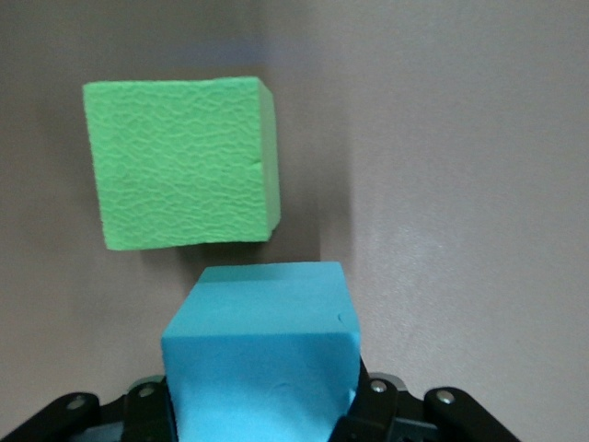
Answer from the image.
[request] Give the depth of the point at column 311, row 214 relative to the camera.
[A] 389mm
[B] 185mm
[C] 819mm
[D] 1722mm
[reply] B
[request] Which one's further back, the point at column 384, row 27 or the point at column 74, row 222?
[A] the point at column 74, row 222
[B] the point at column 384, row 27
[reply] A
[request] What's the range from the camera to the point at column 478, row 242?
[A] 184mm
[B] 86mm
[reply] A
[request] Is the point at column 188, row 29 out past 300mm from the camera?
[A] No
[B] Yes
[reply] A
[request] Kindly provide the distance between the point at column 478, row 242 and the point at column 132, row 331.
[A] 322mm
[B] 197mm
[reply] B
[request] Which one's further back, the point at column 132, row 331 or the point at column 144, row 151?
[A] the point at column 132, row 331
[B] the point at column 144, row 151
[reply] A
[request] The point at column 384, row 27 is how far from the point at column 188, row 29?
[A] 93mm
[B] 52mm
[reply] A
